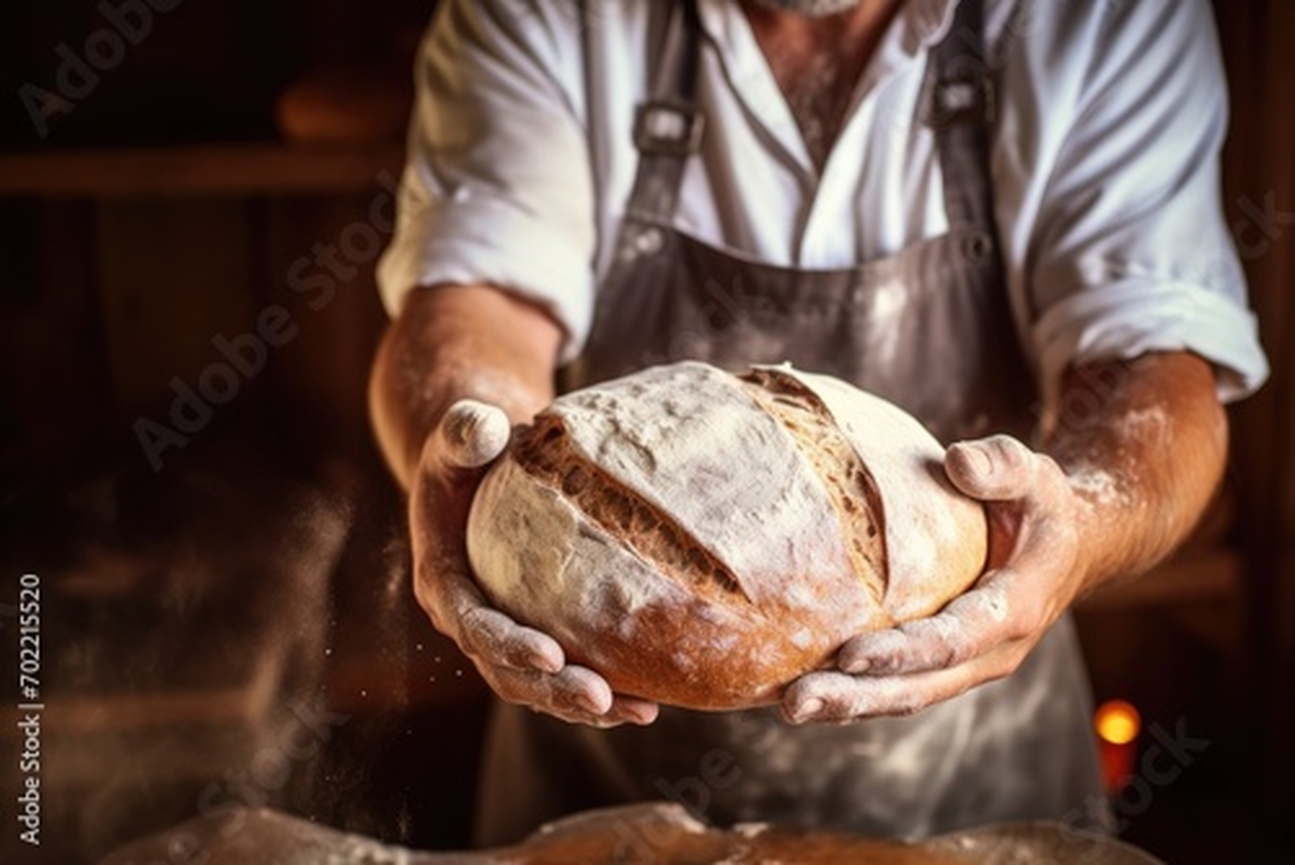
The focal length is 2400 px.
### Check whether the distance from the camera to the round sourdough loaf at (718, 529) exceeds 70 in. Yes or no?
no

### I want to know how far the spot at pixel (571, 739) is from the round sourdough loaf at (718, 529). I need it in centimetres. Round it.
That's roughly 52 cm.

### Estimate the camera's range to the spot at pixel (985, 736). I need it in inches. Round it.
It's roughly 64 in from the lens.

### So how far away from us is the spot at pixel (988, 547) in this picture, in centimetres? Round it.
I'd estimate 127 cm.

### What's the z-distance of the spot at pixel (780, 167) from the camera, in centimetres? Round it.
It's roughly 155 cm from the lens.

